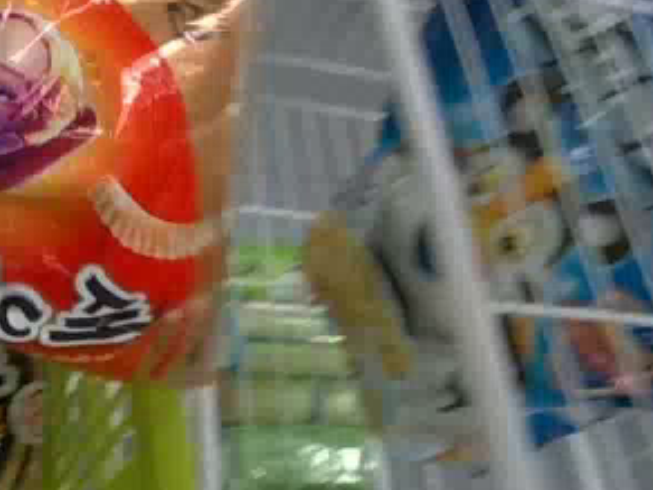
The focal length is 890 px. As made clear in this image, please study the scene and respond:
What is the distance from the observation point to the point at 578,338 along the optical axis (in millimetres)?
445

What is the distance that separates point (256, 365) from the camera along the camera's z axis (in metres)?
0.781

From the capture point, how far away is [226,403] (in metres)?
0.770

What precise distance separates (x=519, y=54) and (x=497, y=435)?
11.12 inches

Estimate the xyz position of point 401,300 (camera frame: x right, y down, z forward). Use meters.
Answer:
(0.042, 0.031, 0.522)

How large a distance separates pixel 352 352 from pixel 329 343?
24.0 centimetres

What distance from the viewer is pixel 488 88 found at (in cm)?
49.7

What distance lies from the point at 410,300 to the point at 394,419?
0.254 feet

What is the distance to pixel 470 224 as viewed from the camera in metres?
0.495

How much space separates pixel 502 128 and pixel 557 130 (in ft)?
0.114

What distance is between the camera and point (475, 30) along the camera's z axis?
50.1cm

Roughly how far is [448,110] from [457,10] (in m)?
0.058

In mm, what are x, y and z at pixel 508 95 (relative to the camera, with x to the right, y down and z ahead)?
(98, -82, 491)

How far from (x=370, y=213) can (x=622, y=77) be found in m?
0.165

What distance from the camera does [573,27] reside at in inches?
18.32

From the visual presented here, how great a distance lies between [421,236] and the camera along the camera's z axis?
1.686 ft

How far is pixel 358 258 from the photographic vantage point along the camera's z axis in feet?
1.814

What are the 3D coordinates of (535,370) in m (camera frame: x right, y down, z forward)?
(0.102, 0.061, 0.461)
